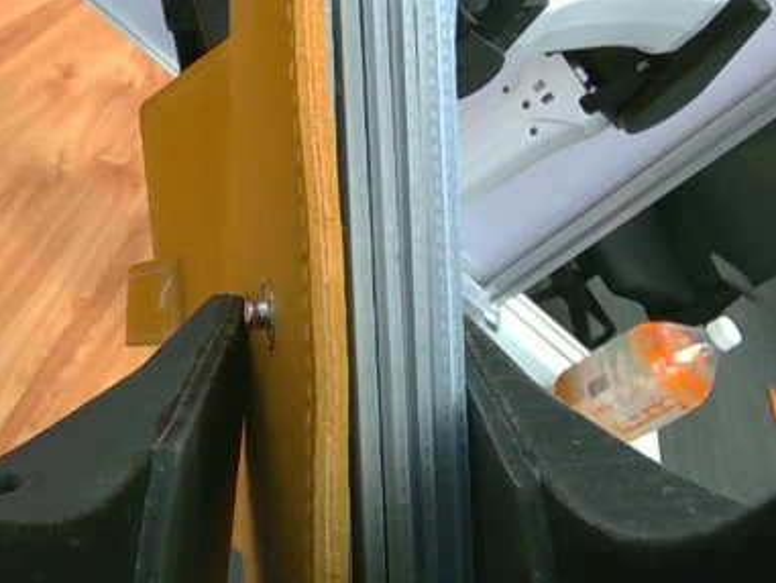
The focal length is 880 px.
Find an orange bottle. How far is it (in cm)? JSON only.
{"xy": [636, 386], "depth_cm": 90.0}
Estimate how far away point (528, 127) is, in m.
0.563
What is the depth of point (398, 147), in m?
0.100
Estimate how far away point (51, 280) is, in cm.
62.2
